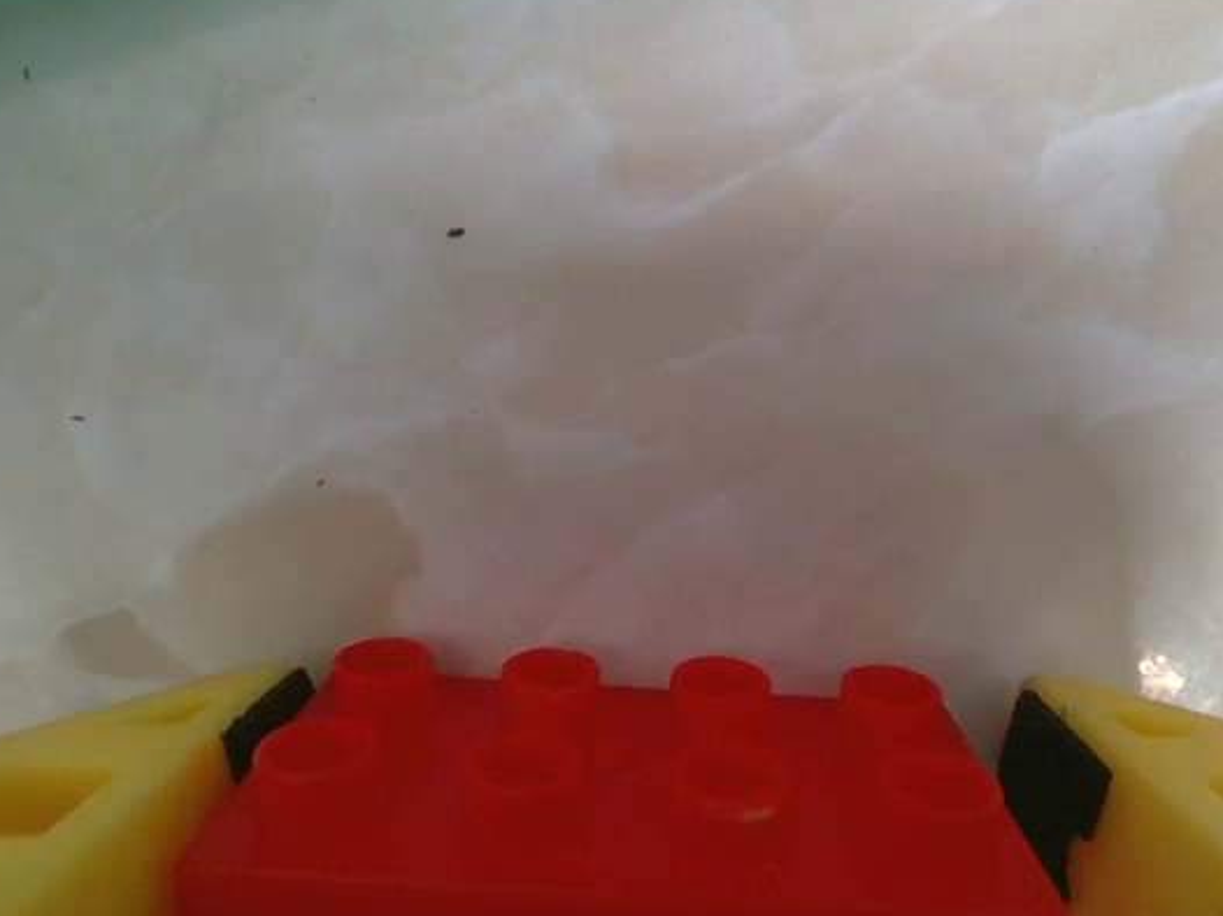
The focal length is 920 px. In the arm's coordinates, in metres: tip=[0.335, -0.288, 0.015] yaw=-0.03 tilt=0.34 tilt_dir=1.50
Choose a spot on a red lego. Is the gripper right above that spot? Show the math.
Red lego: pixel (626, 842)
Spot straight below the gripper: (662, 718)
Error right in the image: about -0.003 m
Error up in the image: about 0.004 m
Image right, in the arm's axes = (cos(yaw), sin(yaw)) = (cos(-0.03), sin(-0.03)) = (1.000, -0.030)
Image up, in the arm's axes = (-sin(yaw), cos(yaw)) = (0.030, 1.000)
Move = error right * image right + error up * image up = -0.003 * (1.000, -0.030) + 0.004 * (0.030, 1.000) = (-0.003, 0.004) m
Target = tip + move = (0.335, -0.288) + (-0.003, 0.004) = (0.332, -0.284) m
Length of the move = sqrt((-0.003)^2 + 0.004^2) = 0.005 m
Lined up (within 0.02 m)? 0.005 < 0.02, so yes
